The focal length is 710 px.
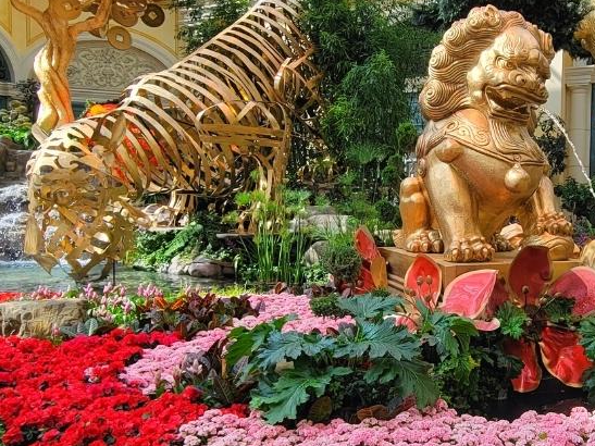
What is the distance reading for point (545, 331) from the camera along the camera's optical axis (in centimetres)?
324

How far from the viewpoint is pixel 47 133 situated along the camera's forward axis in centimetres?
882

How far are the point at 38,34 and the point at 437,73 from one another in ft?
50.2

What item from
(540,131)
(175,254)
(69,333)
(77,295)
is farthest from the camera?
(540,131)

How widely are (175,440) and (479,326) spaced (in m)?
1.38

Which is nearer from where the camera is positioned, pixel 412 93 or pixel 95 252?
pixel 95 252

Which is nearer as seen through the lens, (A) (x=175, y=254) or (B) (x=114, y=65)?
(A) (x=175, y=254)

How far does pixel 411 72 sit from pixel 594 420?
7.83 meters

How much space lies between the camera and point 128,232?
6.02 m

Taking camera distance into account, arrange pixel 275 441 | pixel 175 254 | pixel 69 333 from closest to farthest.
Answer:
pixel 275 441 < pixel 69 333 < pixel 175 254

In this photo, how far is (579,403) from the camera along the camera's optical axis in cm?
315

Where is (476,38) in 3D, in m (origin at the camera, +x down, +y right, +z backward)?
(-0.97, 0.94, -3.71)

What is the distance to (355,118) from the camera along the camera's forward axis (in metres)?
8.57

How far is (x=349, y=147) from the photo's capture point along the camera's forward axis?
897 cm

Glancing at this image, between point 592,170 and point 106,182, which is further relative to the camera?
point 592,170

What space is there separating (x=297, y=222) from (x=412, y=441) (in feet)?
17.4

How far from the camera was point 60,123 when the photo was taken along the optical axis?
356 inches

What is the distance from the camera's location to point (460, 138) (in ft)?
12.0

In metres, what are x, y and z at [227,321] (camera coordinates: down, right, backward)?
(0.59, -0.42, -4.29)

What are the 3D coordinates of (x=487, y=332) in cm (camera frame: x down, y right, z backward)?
(49, 85, -315)

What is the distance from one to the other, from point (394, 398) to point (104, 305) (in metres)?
2.82

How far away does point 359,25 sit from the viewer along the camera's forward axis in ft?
31.3

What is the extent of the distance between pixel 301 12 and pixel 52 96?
3403mm
